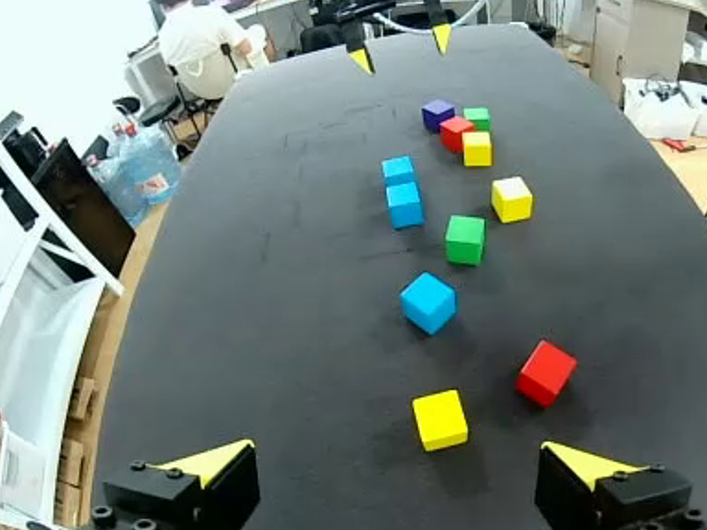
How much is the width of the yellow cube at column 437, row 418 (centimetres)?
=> 3.1 centimetres
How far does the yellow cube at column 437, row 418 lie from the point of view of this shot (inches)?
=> 9.6 inches
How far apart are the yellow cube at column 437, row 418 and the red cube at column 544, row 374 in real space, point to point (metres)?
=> 0.078 metres
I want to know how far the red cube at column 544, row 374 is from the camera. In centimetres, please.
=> 24.6 centimetres
